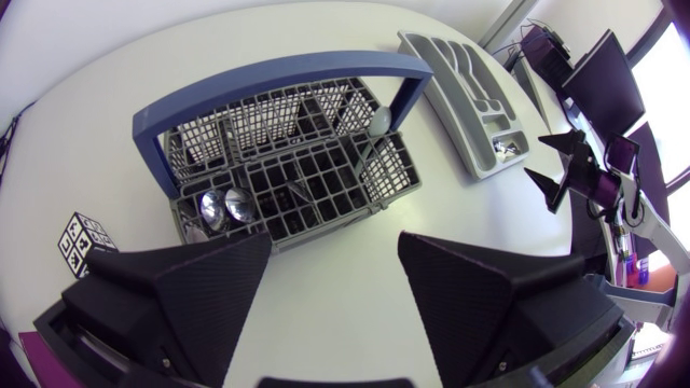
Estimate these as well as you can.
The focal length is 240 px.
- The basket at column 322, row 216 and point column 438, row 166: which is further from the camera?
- point column 438, row 166
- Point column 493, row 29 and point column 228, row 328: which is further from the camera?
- point column 493, row 29
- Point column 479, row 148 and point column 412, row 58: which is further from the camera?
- point column 479, row 148
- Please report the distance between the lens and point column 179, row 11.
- roughly 37.7 cm
